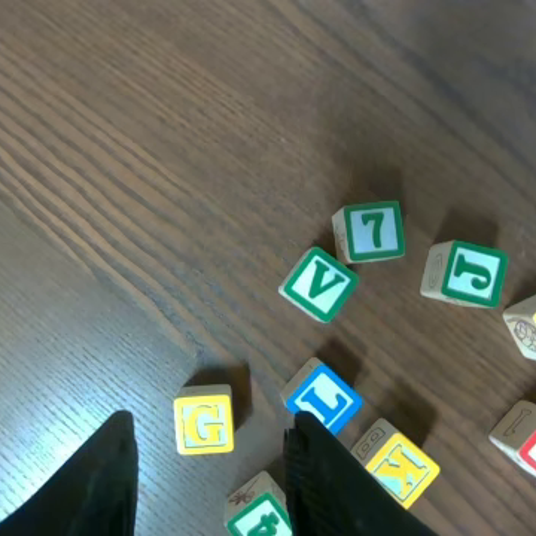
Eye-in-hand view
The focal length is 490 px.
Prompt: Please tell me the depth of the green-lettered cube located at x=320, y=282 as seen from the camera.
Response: Around 25.5 cm

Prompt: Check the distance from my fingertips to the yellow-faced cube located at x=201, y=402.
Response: Around 16.4 cm

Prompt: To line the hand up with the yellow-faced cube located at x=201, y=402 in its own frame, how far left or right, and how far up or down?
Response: Left by 0.2 cm and down by 10.4 cm

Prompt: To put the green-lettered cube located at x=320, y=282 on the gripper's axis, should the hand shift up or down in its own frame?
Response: Down

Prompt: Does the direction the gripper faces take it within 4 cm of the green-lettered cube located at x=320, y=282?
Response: No

